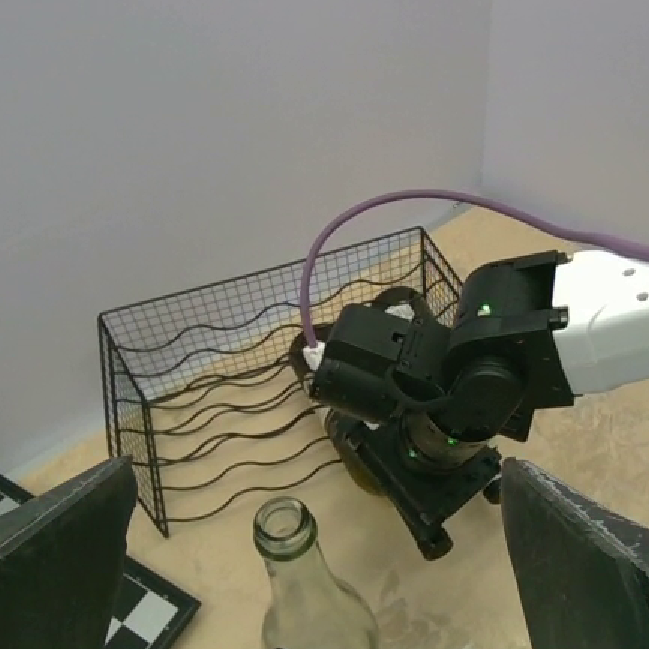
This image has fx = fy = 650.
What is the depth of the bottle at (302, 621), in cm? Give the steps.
Physical span ≈ 6.4 cm
Edge pixels: (264, 646), (354, 590)
Apparent span = √((354 − 264)² + (646 − 590)²) = 106 px
Depth = focal length × physical span ÷ apparent span = 650 × 6.4 ÷ 106 = 39.2 cm
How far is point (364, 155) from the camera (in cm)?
85.9
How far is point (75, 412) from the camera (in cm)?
76.6
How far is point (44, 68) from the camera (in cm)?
56.6
